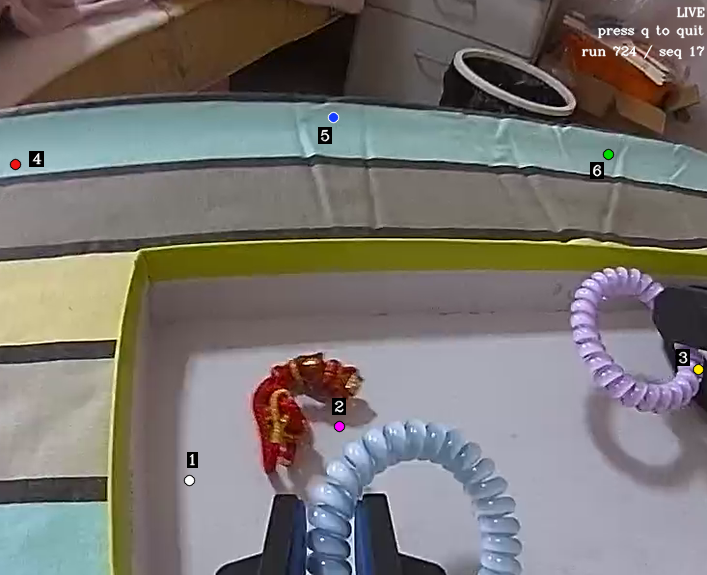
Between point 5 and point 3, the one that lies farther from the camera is point 5.
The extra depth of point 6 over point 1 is 19.0 cm.
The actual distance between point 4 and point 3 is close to 29.5 cm.
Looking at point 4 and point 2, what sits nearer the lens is point 2.
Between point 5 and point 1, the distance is 21.2 cm.
